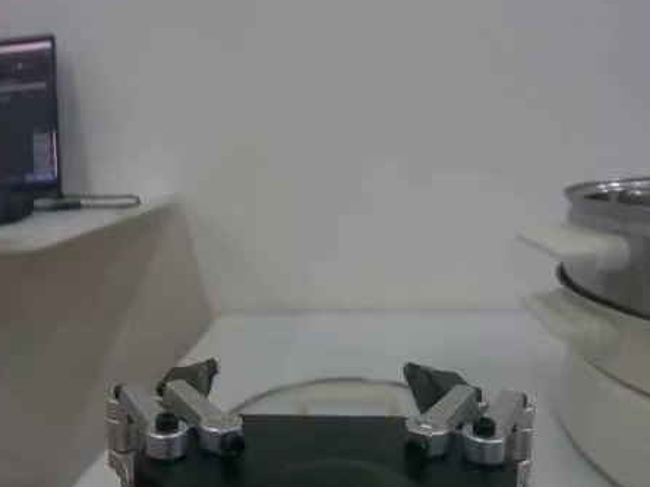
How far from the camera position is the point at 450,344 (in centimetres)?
64.7

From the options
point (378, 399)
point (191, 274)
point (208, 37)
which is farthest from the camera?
point (191, 274)

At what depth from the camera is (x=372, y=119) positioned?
28.26 inches

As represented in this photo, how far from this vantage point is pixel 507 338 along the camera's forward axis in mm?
655

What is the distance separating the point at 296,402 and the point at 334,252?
0.949 ft

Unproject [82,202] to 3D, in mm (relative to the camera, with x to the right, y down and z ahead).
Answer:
(-329, -55, 632)

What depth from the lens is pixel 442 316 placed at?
73.4cm

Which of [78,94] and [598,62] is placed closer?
[598,62]

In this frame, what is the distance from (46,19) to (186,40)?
24.1cm

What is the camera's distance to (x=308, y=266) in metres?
0.775

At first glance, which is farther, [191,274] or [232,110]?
[191,274]

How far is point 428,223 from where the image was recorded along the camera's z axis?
73.9 centimetres

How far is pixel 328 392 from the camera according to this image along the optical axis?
1.790ft

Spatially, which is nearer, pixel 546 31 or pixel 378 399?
pixel 378 399

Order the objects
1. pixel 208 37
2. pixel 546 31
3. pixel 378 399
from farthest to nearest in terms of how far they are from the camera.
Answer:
pixel 208 37 > pixel 546 31 > pixel 378 399

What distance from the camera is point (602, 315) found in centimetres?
37.2

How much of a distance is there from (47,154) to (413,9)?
0.596 meters

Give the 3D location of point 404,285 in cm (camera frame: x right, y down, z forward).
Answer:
(12.3, 6.7, 76.2)

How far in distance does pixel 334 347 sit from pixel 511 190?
1.124ft

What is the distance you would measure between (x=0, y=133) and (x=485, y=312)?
816mm

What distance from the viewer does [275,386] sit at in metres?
0.565

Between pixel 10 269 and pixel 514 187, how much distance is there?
0.866 m

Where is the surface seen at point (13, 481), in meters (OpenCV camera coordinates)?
(-0.656, 0.503, 0.957)
